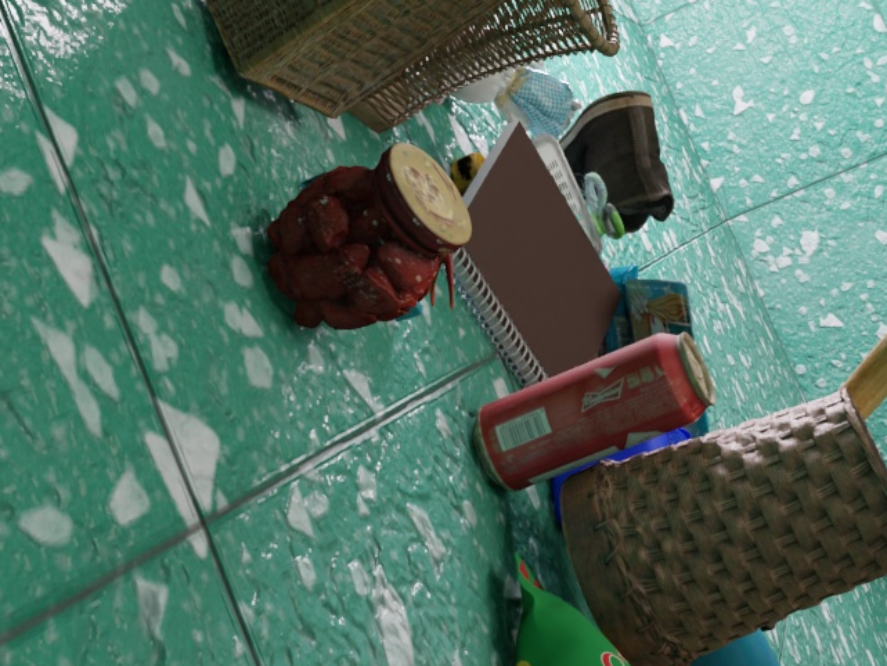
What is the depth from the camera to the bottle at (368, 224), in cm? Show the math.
Edges: (265, 235), (471, 235)
Actual size across the line of sight ≈ 12.0 cm
Size in the image = 471 - 265 = 206 px
Focal length ≈ 1270 px
Distance from the camera = focal length * actual size / size in the image = 1270 * 12.0 / 206 = 74.0 cm
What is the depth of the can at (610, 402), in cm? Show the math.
Edges: (479, 456), (705, 364)
Actual size across the line of sight ≈ 17.5 cm
Size in the image = sqrt((705 - 479)^2 + (456 - 364)^2) = 244 px
Distance from the camera = focal length * actual size / size in the image = 1270 * 17.5 / 244 = 91.1 cm
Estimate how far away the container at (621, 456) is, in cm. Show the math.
Edges: (554, 519), (686, 428)
Actual size across the line of sight ≈ 13.0 cm
Size in the image = sqrt((686 - 554)^2 + (519 - 428)^2) = 160 px
Distance from the camera = focal length * actual size / size in the image = 1270 * 13.0 / 160 = 103.2 cm
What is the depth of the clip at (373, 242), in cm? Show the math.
Edges: (315, 175), (421, 313)
Actual size across the line of sight ≈ 11.7 cm
Size in the image = sqrt((421 - 315)^2 + (313 - 175)^2) = 174 px
Distance from the camera = focal length * actual size / size in the image = 1270 * 11.7 / 174 = 85.4 cm
